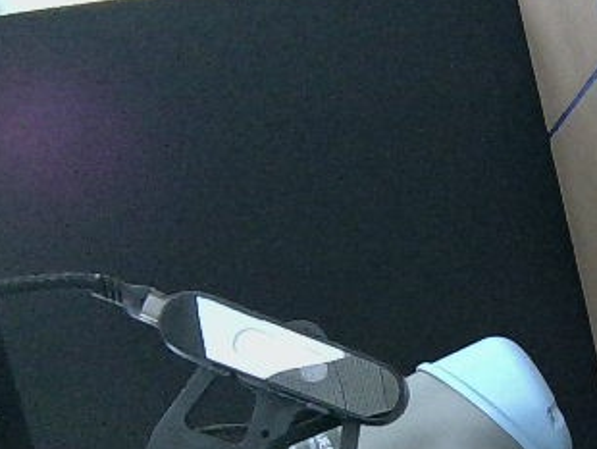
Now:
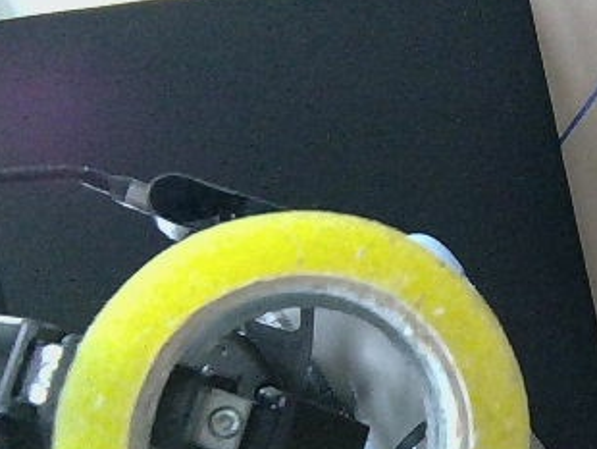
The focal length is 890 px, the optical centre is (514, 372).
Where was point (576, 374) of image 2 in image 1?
[569, 370]
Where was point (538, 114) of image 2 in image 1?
[527, 109]
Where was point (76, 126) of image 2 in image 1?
[62, 126]
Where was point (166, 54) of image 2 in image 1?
[152, 53]
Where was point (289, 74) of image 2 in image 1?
[277, 71]
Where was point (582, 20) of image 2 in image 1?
[571, 15]
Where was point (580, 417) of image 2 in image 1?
[574, 412]
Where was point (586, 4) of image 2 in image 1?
[575, 0]
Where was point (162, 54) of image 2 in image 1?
[148, 53]
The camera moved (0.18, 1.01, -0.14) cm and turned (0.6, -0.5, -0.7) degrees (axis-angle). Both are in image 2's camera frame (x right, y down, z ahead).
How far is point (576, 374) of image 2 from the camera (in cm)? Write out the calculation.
In image 1: (569, 370)
Lens distortion: small
With the camera's turn undone = (569, 370) rotated by (-0.6, 0.5, 0.7) degrees = (577, 380)
Disparity in y = 380 - 374 = 6 px, too small to triangulate
Estimated depth ~ 140.1 cm
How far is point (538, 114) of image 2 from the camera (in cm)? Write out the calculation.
In image 1: (527, 109)
Lens distortion: small
With the camera's turn undone = (527, 109) rotated by (-0.6, 0.5, 0.7) degrees = (538, 119)
Disparity in y = 119 - 114 = 5 px, too small to triangulate
Estimated depth ~ 138.6 cm
